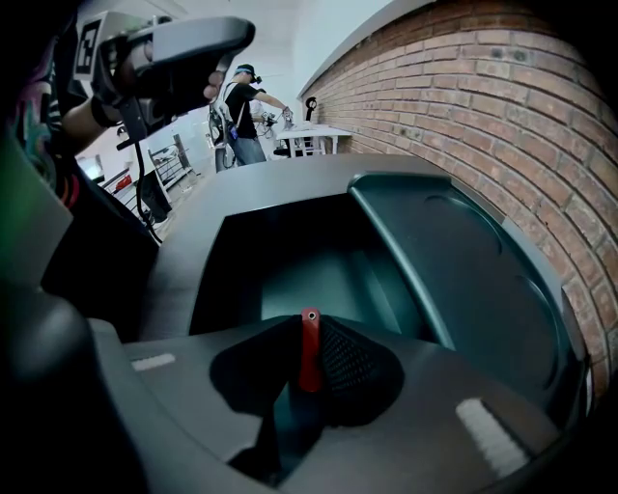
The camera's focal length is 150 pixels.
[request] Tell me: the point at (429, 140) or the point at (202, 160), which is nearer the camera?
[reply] the point at (429, 140)
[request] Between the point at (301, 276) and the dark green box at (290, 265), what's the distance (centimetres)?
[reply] about 2.0 cm
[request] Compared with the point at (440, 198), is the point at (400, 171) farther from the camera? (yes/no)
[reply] yes
